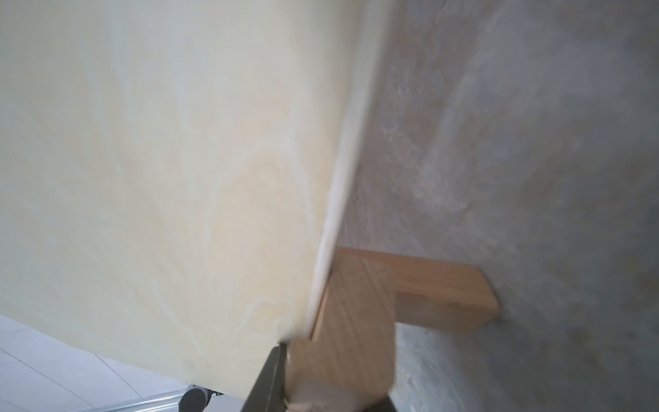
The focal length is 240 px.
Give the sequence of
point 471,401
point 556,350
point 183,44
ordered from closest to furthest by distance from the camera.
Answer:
point 183,44 < point 556,350 < point 471,401

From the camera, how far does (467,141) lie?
3.09 inches

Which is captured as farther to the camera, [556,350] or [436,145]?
[436,145]

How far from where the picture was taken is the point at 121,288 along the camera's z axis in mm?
79

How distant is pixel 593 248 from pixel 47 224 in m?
0.131

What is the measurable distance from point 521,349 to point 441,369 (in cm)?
4.0

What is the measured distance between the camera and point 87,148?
0.148 feet

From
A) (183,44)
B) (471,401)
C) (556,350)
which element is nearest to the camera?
(183,44)

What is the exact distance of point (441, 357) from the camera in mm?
94

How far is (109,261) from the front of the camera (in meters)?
0.068

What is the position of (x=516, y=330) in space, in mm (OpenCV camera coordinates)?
(50, 31, 65)

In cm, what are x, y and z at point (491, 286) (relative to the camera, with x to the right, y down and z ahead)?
(4.7, 2.2, 7.2)

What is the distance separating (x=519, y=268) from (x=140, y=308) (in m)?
0.126

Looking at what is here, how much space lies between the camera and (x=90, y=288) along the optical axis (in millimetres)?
84

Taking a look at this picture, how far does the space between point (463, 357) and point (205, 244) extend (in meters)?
0.090

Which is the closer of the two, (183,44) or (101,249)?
(183,44)

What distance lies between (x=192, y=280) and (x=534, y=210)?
91 millimetres

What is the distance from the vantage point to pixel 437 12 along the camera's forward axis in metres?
0.089

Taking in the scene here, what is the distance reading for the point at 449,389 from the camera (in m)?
0.091

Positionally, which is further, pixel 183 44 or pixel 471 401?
pixel 471 401

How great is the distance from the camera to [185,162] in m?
0.043

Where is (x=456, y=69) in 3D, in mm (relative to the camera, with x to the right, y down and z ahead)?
(41, -41, 82)
